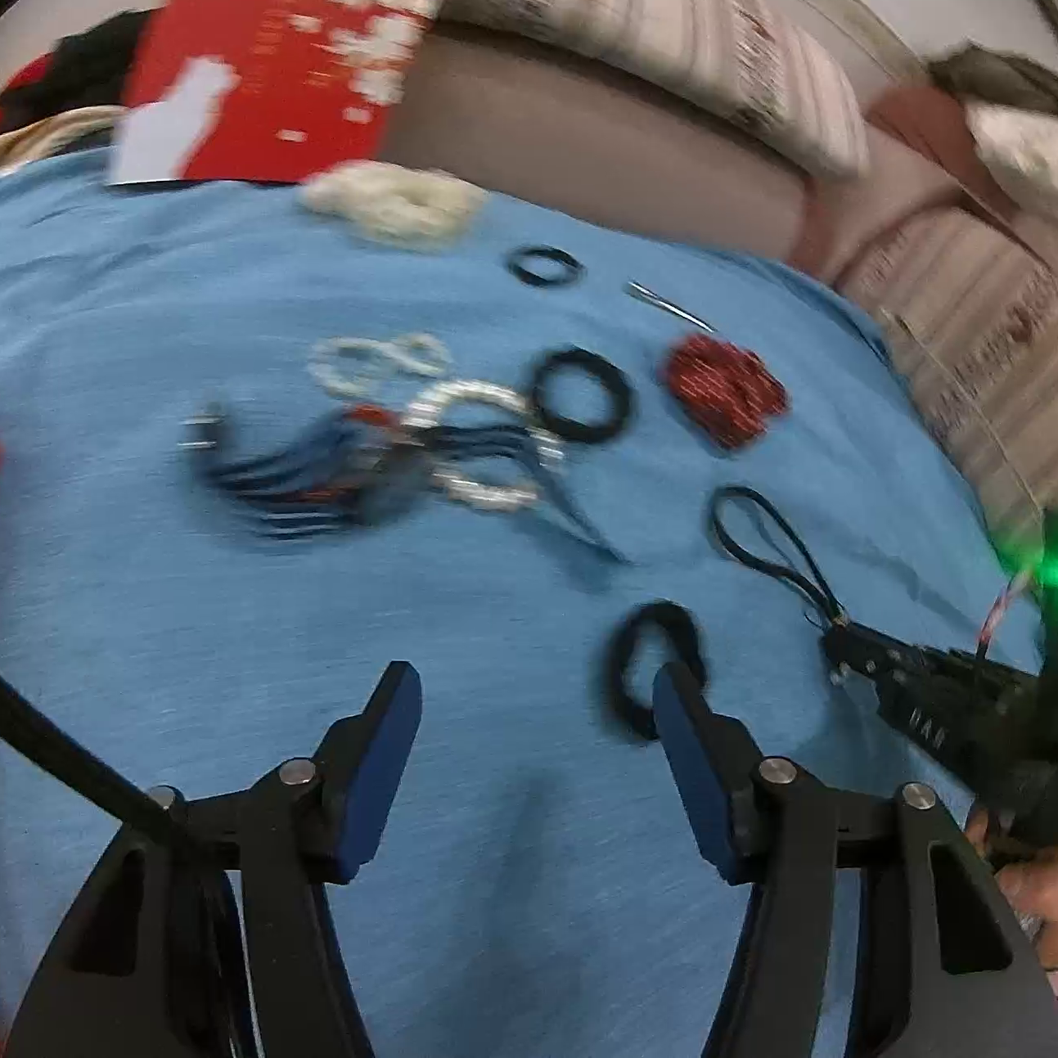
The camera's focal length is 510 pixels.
Operator: Hey, how wide's the thin black elastic at pixel (576, 357)?
Robot: about 0.05 meters
Operator: how far between the thin black elastic at pixel (576, 357) and the striped red scrunchie at pixel (722, 384)
Robot: about 0.09 meters
Operator: At what distance from the camera does the thin black elastic at pixel (576, 357) appear?
Robot: about 0.24 meters
